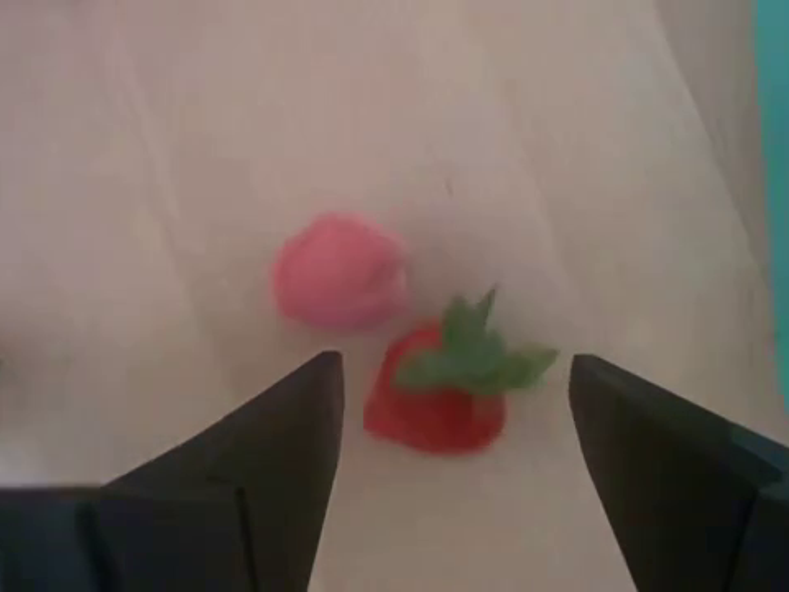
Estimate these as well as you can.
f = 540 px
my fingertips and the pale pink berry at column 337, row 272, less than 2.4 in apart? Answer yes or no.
Yes.

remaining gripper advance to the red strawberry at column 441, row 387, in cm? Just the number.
1.4

